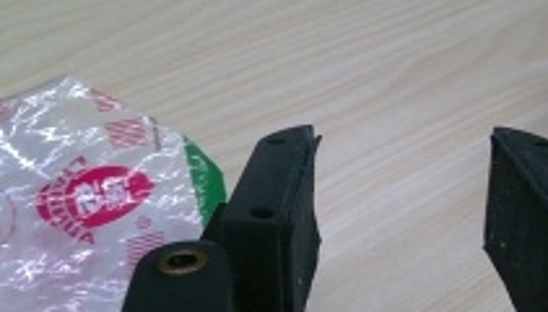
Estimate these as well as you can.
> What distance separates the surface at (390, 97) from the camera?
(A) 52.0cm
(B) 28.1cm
(B)
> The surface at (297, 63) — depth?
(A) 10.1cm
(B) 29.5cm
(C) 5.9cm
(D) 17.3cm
(B)
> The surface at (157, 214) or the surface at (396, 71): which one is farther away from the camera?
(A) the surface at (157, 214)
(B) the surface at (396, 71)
(B)
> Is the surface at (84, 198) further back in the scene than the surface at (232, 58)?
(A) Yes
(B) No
(B)
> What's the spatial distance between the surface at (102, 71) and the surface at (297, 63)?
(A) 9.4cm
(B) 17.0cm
(A)
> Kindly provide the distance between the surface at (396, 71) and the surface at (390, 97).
2.1cm.
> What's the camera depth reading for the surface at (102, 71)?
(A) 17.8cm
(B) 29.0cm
(B)
